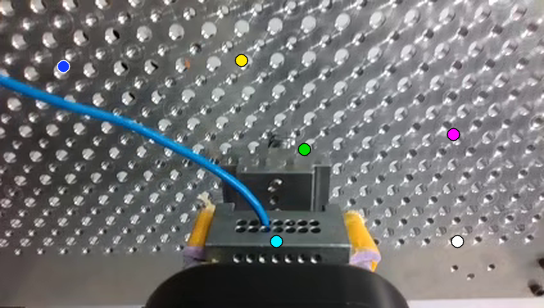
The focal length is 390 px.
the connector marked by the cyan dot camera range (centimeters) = 11
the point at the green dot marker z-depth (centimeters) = 27
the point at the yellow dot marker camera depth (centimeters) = 24
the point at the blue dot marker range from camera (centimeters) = 25
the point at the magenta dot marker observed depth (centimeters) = 26
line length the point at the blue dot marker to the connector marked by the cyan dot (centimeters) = 21
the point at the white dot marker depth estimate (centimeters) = 31
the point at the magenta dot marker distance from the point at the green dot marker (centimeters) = 10
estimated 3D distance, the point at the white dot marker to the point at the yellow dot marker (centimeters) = 22
